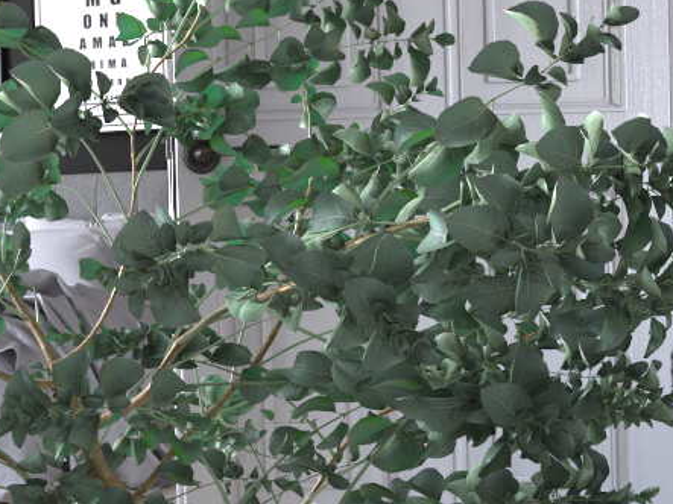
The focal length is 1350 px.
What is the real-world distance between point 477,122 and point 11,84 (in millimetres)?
586

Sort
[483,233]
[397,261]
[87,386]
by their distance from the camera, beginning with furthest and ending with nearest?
[87,386] > [397,261] > [483,233]

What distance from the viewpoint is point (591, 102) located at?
117 inches

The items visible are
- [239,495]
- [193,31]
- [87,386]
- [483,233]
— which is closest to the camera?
[483,233]

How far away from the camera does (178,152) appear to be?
9.28ft

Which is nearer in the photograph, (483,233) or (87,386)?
(483,233)

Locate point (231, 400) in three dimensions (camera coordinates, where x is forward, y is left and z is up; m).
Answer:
(1.34, 0.10, -0.15)

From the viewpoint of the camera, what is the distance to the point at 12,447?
4.31 m

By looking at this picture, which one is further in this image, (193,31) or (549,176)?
(193,31)

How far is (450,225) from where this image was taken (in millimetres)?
692

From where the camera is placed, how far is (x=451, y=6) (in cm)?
292

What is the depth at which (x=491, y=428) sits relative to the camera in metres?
0.80

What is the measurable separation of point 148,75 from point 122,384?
20cm

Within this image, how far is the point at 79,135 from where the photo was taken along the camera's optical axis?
2.28ft

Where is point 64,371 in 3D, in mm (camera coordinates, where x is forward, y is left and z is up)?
(782, 160, -70)

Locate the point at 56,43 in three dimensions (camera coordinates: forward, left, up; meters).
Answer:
(1.04, 0.22, 0.16)

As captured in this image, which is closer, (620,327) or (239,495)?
(620,327)

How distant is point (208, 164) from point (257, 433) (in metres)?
1.67

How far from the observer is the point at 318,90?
2.89 metres

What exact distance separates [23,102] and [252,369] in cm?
41

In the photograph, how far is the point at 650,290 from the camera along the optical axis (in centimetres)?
74

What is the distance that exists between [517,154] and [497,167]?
0.19m

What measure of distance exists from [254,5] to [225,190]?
0.16 meters
